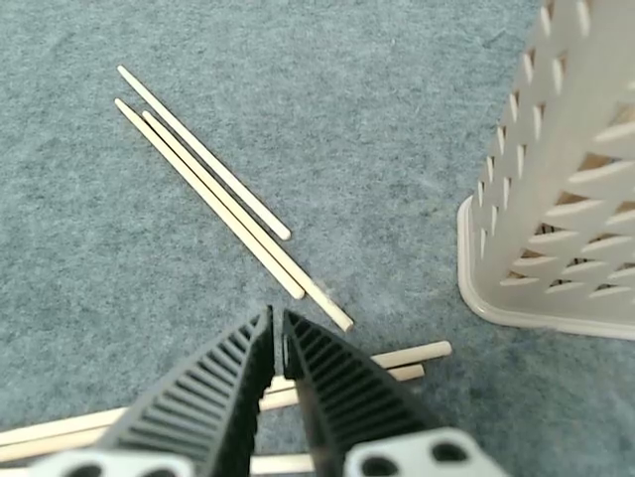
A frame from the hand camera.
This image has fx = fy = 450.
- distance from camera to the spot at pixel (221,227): 21.8 centimeters
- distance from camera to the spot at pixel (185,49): 30.5 centimeters
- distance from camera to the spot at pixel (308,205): 22.4 centimeters
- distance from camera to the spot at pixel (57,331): 19.4 centimeters
